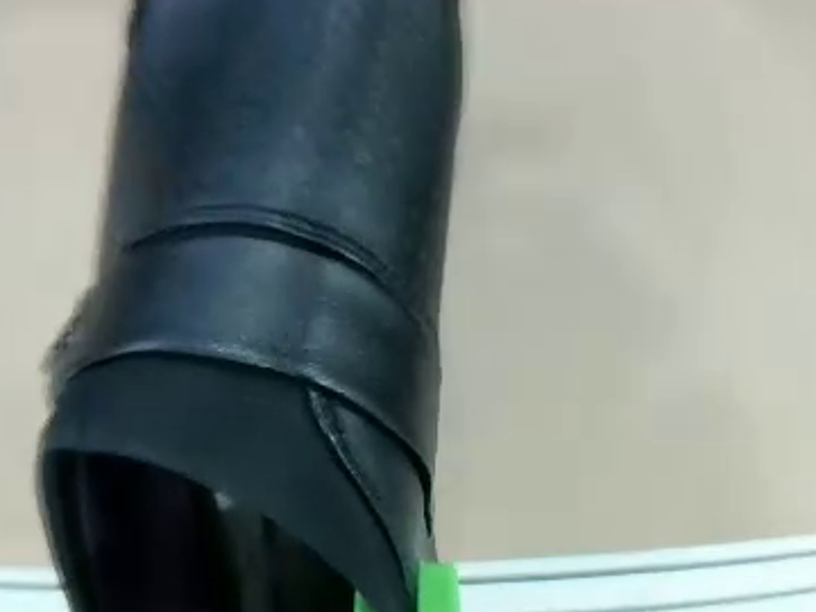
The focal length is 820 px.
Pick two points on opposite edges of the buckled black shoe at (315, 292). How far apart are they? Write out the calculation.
Actual span ≈ 5.8 cm
Endpoints: (96, 279), (438, 300)
Span in pixels = √((438 - 96)² + (300 - 279)²) = 343 px
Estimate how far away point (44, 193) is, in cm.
33.4
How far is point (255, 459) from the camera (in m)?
0.11
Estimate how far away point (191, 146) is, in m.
0.13
